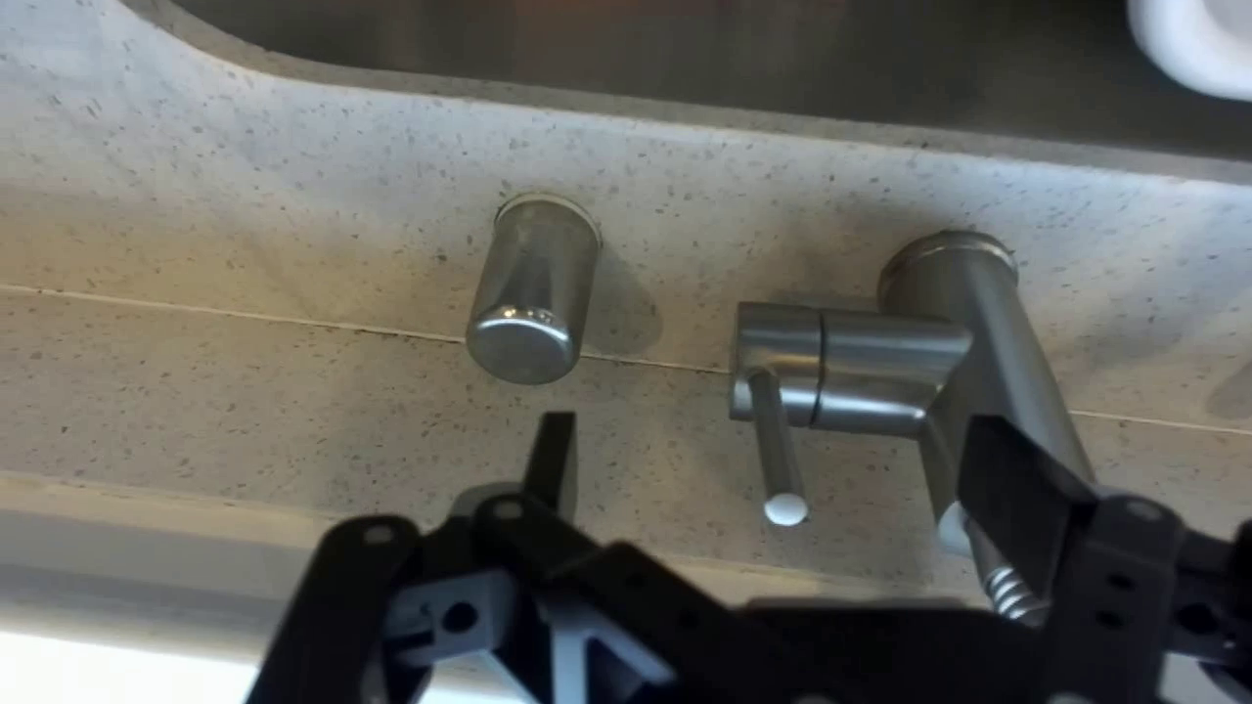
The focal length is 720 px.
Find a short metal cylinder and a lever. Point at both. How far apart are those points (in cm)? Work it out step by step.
Short metal cylinder: pixel (534, 293), depth ≈ 25.6 cm
Lever: pixel (777, 450), depth ≈ 19.3 cm
Gap in the image plane ≈ 8.8 cm
Depth gap = 25.6 - 19.3 = 6.3 cm
Distance = sqrt(gap in the image plane^2 + depth gap^2) = sqrt(8.8^2 + 6.3^2) = 10.8 cm
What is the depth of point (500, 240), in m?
0.279
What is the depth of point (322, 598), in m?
0.093
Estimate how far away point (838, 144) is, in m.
0.262
